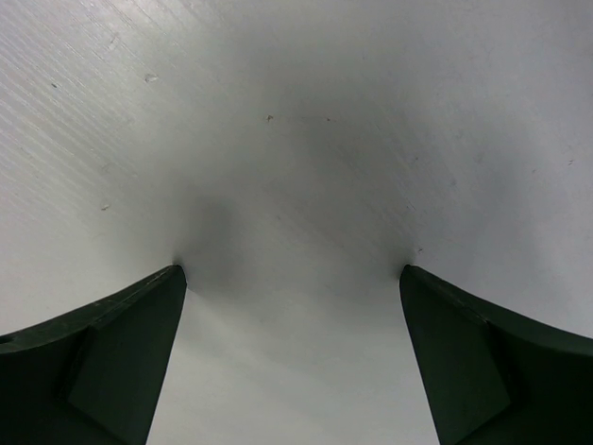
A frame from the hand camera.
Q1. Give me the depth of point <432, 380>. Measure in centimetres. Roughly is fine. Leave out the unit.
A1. 12

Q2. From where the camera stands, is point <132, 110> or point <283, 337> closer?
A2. point <132, 110>

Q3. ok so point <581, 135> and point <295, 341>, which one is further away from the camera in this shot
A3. point <295, 341>

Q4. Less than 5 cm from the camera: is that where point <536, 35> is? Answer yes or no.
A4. No.

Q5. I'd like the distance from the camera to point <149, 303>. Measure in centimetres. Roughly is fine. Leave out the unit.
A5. 11

